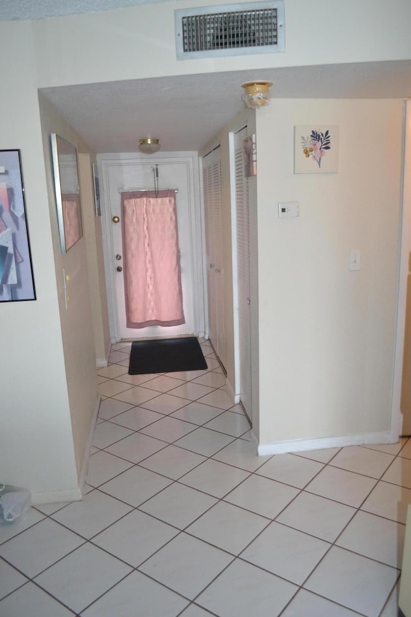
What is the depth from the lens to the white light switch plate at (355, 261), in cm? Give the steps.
Opposite edges: (355, 251), (354, 271)
Real size across the view ≈ 11.3 cm
Size in the image = √((355 − 354)² + (271 − 251)²) = 20 px
Focal length ≈ 480 px
Depth = focal length × real size / size in the image = 480 × 11.3 / 20 = 271.2 cm
